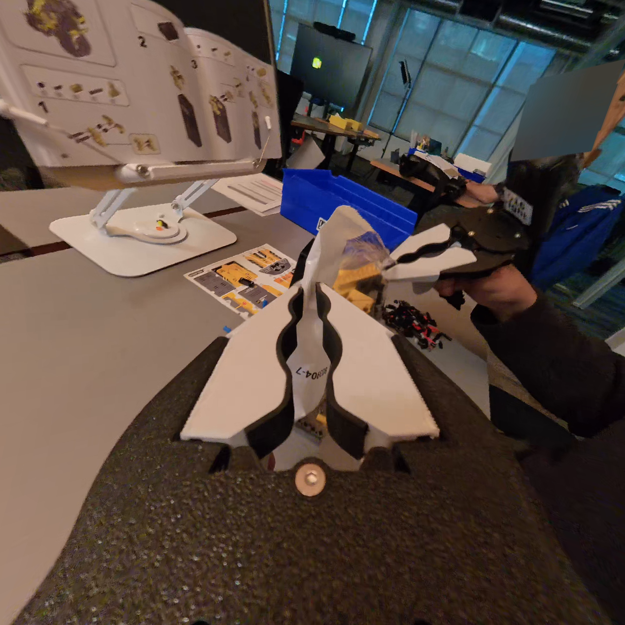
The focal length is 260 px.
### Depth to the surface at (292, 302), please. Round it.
about 12cm

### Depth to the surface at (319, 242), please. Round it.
about 14cm

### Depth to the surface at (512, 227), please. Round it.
about 28cm

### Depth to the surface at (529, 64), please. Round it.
about 478cm

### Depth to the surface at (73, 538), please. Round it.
about 16cm

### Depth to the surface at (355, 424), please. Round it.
about 7cm

